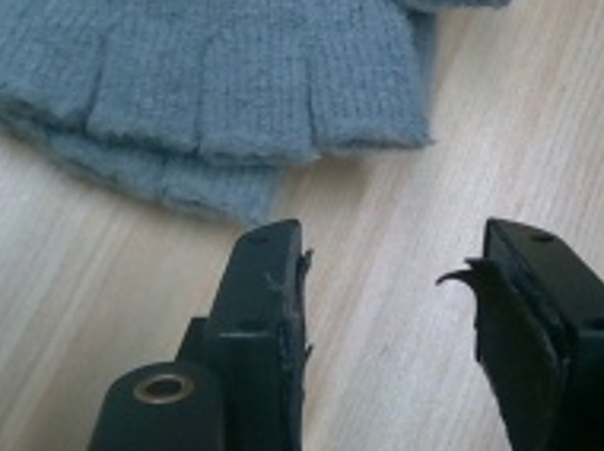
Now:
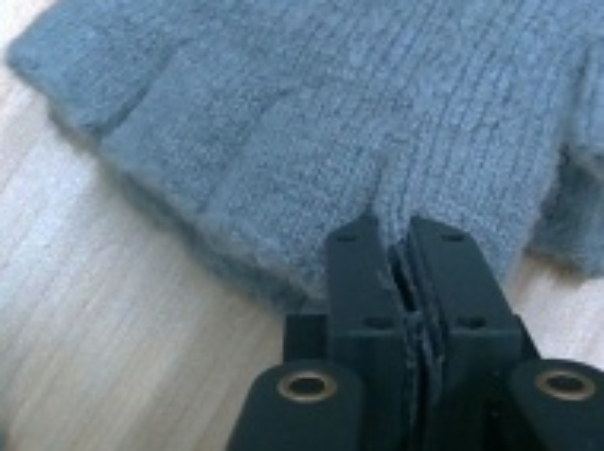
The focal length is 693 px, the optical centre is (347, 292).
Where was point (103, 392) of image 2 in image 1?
out of view
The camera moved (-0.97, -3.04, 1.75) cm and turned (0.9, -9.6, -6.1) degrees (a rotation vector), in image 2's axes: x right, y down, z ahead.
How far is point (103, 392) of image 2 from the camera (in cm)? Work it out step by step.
In image 1: out of view, so can't triangulate
Estimated depth ≈ 13.7 cm
